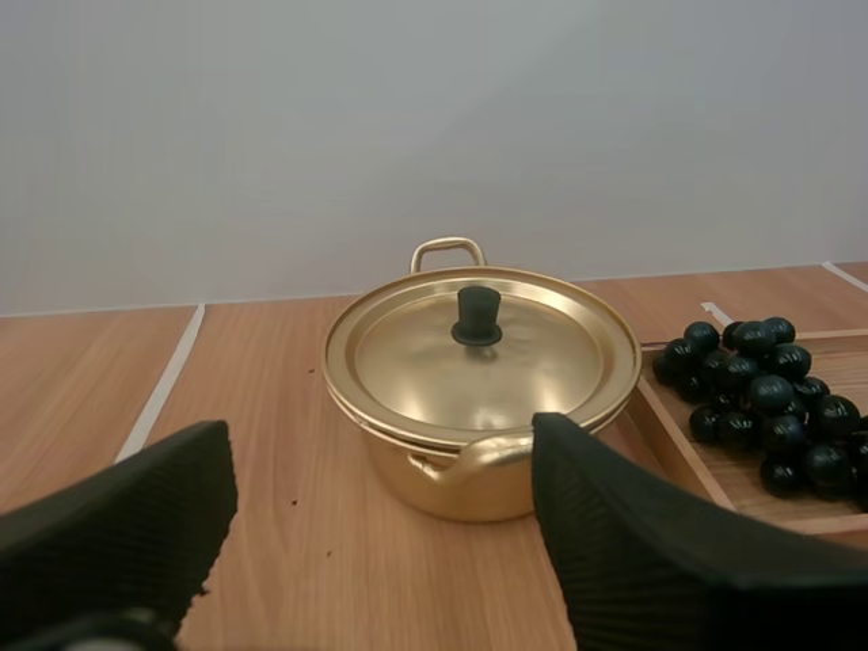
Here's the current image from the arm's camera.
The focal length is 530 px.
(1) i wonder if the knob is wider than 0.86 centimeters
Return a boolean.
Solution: True
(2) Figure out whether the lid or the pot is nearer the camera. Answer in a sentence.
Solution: Measured from the camera, the closer of the pot and the lid is the pot.
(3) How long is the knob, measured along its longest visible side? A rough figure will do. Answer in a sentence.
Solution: Judging from the image, the knob is about 3 centimeters long.
